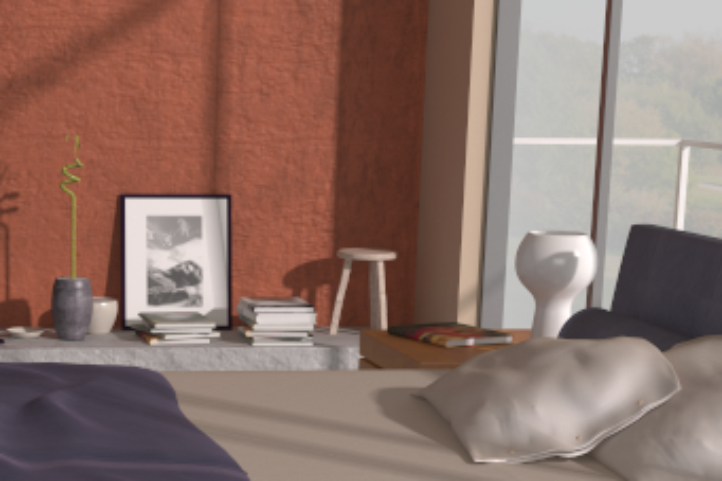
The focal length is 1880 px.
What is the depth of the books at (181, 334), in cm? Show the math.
Endpoints: (141, 338), (217, 333)
Physical span ≈ 30.6 cm
Span in pixels = √((217 − 141)² + (338 − 333)²) = 76 px
Depth = focal length × physical span ÷ span in pixels = 1880 × 30.6 ÷ 76 = 756.9 cm
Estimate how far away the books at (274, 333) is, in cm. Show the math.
Endpoints: (244, 334), (313, 333)
Physical span ≈ 27.7 cm
Span in pixels = √((313 − 244)² + (334 − 333)²) = 69 px
Depth = focal length × physical span ÷ span in pixels = 1880 × 27.7 ÷ 69 = 754.7 cm
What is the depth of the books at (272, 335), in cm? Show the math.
Endpoints: (244, 336), (313, 338)
Physical span ≈ 27.7 cm
Span in pixels = √((313 − 244)² + (338 − 336)²) = 69 px
Depth = focal length × physical span ÷ span in pixels = 1880 × 27.7 ÷ 69 = 754.7 cm
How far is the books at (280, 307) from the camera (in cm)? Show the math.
Endpoints: (236, 309), (314, 309)
Physical span ≈ 31.2 cm
Span in pixels = 314 − 236 = 78 px
Depth = focal length × physical span ÷ span in pixels = 1880 × 31.2 ÷ 78 = 752.0 cm
